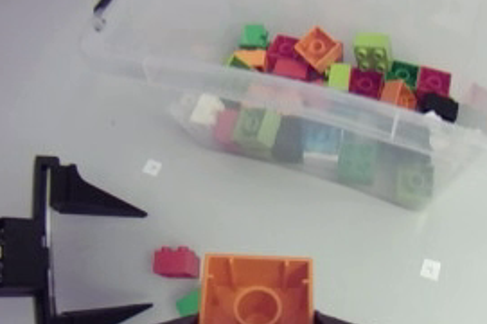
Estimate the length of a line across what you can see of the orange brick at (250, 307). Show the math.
Actual span ≈ 2.8 cm
Edge pixels: (202, 305), (311, 311)
Span in pixels = √((311 - 202)² + (311 - 305)²) = 109 px
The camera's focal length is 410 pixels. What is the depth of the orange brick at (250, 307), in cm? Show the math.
Distance from the camera = focal length × actual span / span in pixels = 410 × 2.8 / 109 = 10.5 cm
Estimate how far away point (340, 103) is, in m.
0.186
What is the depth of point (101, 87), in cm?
45.8
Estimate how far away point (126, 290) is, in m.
0.370
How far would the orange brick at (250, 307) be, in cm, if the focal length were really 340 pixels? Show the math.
Distance from the camera = focal length × actual span / span in pixels = 340 × 2.8 / 109 = 8.7 cm
